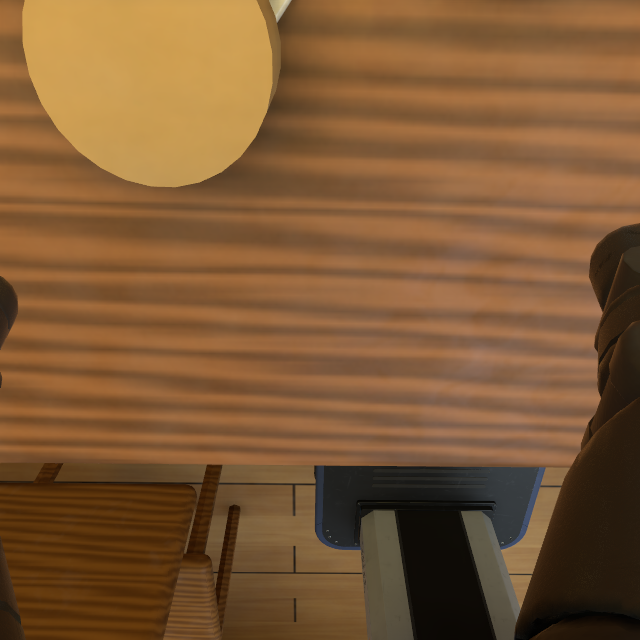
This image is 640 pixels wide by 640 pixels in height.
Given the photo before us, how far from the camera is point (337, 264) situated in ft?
1.109

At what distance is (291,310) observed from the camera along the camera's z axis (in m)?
0.354

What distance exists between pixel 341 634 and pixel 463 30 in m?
2.048

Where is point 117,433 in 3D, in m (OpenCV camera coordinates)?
(-0.147, 0.083, 0.405)

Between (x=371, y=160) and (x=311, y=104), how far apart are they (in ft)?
0.144

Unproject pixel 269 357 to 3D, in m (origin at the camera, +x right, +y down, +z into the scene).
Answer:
(-0.034, 0.025, 0.372)

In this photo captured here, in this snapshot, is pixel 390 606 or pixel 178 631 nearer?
pixel 390 606

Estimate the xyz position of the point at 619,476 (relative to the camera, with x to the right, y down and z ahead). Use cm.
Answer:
(3.8, 2.0, 7.1)

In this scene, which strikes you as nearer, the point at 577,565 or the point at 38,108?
the point at 577,565

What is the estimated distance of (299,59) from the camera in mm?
281

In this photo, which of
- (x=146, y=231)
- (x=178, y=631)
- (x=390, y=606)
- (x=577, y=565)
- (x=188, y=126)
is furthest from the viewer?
(x=178, y=631)

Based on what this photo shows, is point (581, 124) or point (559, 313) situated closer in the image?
point (581, 124)

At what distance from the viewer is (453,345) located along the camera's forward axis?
36.8 cm

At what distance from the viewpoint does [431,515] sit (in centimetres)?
119.2

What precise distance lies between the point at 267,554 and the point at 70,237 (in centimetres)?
157.2

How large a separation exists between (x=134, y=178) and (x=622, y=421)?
22.0 cm

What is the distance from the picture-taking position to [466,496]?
3.964ft

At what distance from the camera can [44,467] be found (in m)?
1.219

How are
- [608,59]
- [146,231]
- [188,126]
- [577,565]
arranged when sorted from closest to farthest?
1. [577,565]
2. [188,126]
3. [608,59]
4. [146,231]

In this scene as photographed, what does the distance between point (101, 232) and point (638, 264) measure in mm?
287

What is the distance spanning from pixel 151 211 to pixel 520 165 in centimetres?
21.0

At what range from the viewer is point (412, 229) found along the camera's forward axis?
327 millimetres

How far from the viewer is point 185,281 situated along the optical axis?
0.343m
